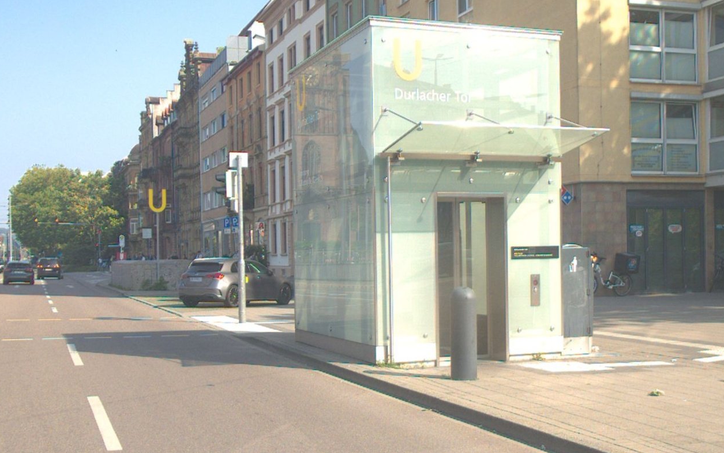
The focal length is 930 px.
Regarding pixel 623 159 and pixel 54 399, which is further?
pixel 623 159

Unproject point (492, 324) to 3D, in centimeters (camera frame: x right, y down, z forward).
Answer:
(180, 129, 1285)

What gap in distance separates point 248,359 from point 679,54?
66.1 ft

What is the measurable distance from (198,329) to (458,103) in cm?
1007

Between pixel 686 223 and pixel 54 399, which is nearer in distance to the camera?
pixel 54 399

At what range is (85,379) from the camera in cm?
1201

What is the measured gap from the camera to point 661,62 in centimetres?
2903

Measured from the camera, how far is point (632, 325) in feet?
59.8

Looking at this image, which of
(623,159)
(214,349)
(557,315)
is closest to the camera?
(557,315)

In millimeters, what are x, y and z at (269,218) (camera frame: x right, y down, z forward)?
(-6295, -486, 63424)

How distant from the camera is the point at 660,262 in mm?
29057

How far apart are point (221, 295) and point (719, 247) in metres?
15.3

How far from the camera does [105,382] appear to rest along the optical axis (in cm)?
1170

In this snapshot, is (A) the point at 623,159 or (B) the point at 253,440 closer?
(B) the point at 253,440

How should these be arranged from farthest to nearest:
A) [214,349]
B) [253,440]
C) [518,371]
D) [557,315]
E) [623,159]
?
[623,159], [214,349], [557,315], [518,371], [253,440]

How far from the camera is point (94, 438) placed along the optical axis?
8.18 meters

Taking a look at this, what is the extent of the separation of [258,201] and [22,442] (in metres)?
58.7

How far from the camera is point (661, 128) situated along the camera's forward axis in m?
28.9

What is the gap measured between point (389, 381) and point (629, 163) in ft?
63.9

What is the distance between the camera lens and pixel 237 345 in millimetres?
16317

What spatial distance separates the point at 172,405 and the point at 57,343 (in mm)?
7887

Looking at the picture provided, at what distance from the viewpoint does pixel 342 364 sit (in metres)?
12.6

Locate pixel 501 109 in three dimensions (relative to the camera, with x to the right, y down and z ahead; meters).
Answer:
(1.86, -1.48, 12.51)
